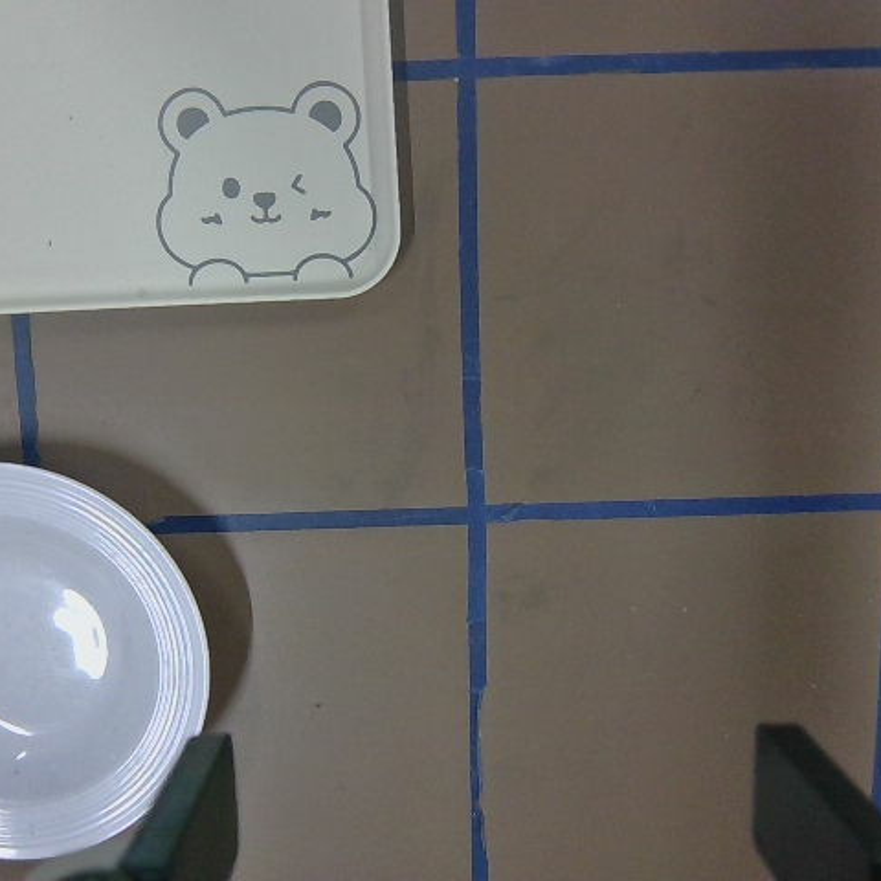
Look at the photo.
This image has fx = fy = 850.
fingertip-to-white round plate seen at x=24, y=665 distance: 0.41 metres
